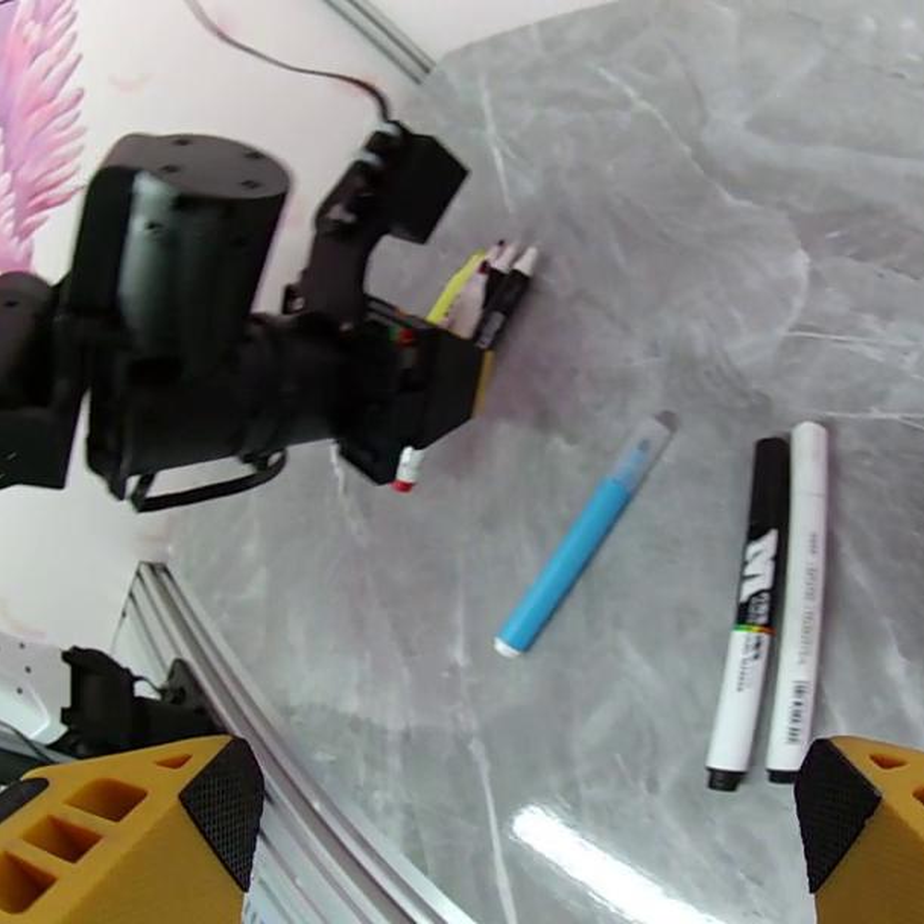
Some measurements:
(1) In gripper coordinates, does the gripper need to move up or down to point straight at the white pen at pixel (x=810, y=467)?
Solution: down
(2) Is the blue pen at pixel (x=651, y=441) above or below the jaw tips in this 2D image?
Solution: above
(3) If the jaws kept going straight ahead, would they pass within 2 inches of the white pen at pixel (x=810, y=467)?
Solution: no
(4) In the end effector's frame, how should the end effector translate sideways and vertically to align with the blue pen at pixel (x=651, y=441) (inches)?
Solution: right: 2.3 inches, down: 1.7 inches
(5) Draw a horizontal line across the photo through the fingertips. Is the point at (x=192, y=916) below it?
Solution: yes
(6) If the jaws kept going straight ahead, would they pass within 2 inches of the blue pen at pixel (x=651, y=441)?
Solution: no
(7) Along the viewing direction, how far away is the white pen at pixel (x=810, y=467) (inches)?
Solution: 9.6 inches
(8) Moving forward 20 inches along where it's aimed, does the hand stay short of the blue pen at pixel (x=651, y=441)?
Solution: no
